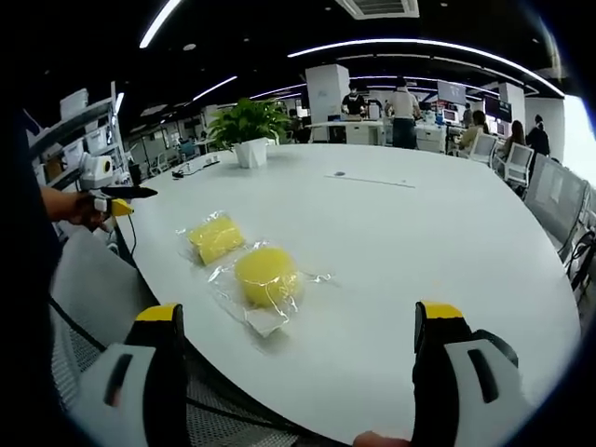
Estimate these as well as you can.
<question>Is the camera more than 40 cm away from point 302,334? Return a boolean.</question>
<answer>False</answer>
